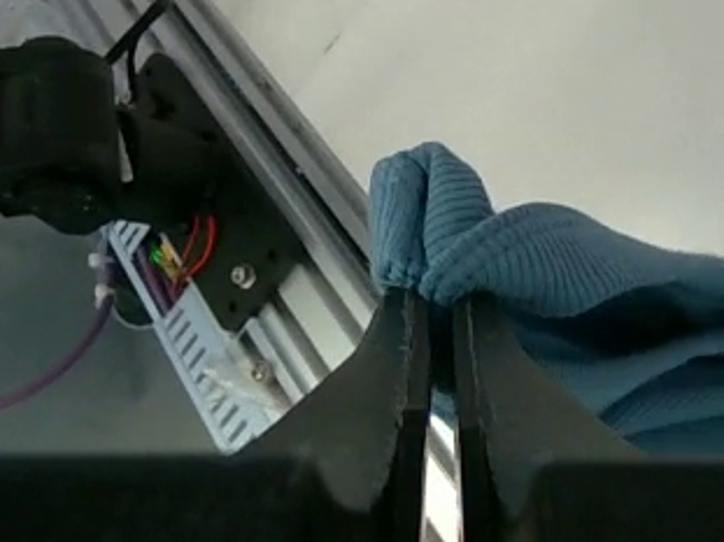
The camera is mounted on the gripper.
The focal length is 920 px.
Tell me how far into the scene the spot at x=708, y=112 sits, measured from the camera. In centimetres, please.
37.3 centimetres
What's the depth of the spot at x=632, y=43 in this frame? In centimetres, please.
39.9 centimetres
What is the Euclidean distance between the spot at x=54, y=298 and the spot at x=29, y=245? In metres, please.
0.056 metres
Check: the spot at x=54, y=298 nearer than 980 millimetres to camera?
yep
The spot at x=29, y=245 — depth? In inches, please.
27.3 inches
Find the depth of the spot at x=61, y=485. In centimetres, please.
3.6 centimetres
